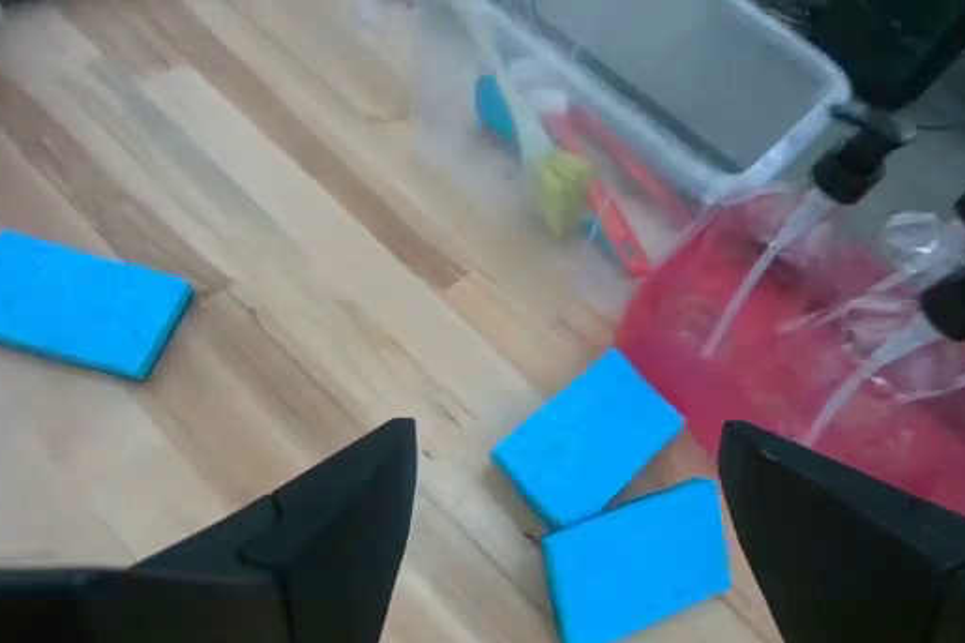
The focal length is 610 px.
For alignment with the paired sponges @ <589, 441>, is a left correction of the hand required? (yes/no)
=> no
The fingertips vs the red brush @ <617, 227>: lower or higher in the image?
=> In the image, the fingertips appear lower than the red brush @ <617, 227>.
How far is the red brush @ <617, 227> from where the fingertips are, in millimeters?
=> It measures 291 millimeters.
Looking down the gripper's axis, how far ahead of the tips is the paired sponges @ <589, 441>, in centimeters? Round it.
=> 20 centimeters.
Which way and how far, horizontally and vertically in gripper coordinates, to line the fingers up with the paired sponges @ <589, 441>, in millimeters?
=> Move the gripper 32 millimeters right and 116 millimeters down.
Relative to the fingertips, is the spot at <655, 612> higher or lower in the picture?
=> In the picture, the spot at <655, 612> appears lower than the fingertips.
